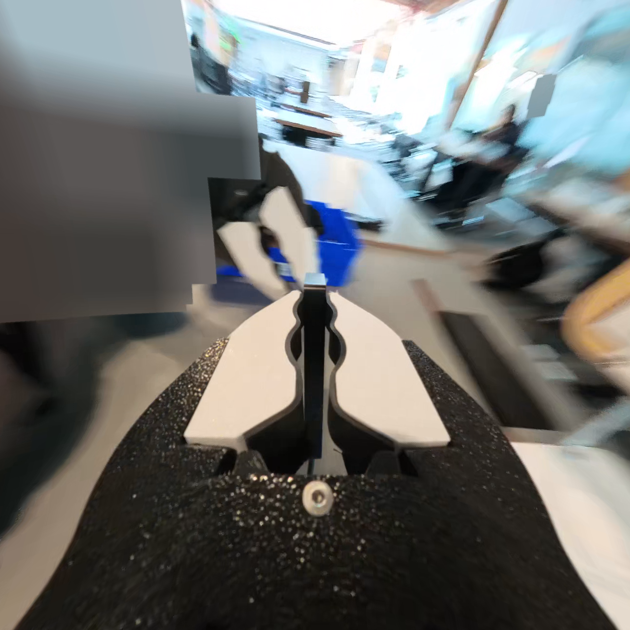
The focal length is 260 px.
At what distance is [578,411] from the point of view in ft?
1.338

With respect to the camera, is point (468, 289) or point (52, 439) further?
point (468, 289)

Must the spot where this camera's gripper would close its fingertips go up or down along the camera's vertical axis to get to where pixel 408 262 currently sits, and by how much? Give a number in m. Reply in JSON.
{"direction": "up", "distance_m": 0.129}

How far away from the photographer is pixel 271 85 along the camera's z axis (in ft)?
14.767

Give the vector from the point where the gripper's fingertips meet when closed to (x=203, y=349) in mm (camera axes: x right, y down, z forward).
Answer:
(-160, 59, 235)

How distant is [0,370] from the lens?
0.267m

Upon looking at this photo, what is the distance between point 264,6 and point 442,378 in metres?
6.564

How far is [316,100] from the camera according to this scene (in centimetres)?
397.9

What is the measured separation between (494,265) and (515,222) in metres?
1.899

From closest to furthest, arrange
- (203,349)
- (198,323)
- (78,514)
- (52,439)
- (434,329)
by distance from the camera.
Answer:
1. (78,514)
2. (52,439)
3. (203,349)
4. (198,323)
5. (434,329)

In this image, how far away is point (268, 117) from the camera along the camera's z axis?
118.28 inches

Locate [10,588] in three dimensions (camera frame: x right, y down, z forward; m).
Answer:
(-0.221, 0.198, 0.191)

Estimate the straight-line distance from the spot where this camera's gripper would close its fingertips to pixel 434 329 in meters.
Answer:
0.426

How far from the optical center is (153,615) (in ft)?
0.122

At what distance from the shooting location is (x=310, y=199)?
925 mm

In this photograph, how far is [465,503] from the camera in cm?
5.0

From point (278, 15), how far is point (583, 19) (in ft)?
14.205

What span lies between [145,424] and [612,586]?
0.430 m

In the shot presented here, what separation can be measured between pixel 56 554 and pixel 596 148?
5663mm

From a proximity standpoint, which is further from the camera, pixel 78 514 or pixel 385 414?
pixel 78 514

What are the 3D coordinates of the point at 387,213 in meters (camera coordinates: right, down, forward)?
(0.260, -0.365, 0.949)

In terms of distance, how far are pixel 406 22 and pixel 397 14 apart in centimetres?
21.6

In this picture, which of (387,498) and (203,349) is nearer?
(387,498)

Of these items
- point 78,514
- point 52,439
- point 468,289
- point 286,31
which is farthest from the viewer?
point 286,31

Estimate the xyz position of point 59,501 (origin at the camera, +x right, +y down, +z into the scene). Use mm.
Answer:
(-223, 163, 231)

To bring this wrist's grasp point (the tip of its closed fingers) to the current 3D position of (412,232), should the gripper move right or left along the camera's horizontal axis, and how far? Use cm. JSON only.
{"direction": "right", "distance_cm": 31.4}

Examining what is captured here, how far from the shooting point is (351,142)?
16.188 ft
